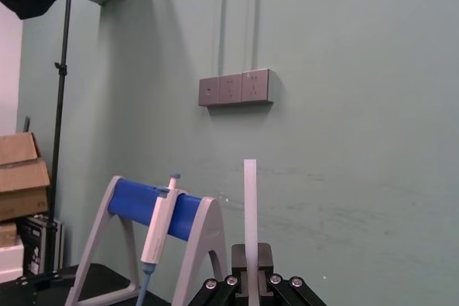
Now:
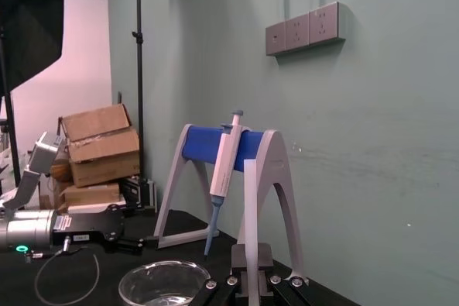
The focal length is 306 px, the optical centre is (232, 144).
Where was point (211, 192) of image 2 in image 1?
[143, 259]
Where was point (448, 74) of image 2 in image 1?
[357, 146]
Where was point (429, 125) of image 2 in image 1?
[342, 187]
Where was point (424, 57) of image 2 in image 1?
[338, 129]
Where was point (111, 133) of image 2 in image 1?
[12, 165]
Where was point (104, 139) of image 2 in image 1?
[2, 172]
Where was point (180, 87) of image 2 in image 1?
[103, 123]
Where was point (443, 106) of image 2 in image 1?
[352, 172]
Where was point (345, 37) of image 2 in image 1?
[274, 100]
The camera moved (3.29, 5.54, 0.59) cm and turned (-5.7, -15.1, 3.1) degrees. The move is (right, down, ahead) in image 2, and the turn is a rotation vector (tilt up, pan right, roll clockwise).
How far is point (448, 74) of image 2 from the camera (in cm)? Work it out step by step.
Same point in image 1: (357, 146)
Lens distortion: small
Without the rotation = (357, 146) rotated by (5.7, 15.1, -3.1) degrees = (465, 103)
Parallax in y = 103 - 74 = 29 px
Pixels from centre = 103 - 144 = -41 px
Depth = (focal length * move down - pixels from centre * move ahead) / parallax = (306 * 5.54 - (-41) * 0.59) / 29 = (1695.24 - (-24.19)) / 29 = 1719.43 / 29 = 59.3 cm
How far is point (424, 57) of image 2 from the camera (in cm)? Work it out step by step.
Same point in image 1: (338, 129)
Lens distortion: small
Without the rotation = (338, 129) rotated by (5.7, 15.1, -3.1) degrees = (440, 85)
Parallax in y = 85 - 57 = 28 px
Pixels from centre = 85 - 144 = -59 px
Depth = (focal length * move down - pixels from centre * move ahead) / parallax = (306 * 5.54 - (-59) * 0.59) / 28 = (1695.24 - (-34.81)) / 28 = 1730.05 / 28 = 61.8 cm
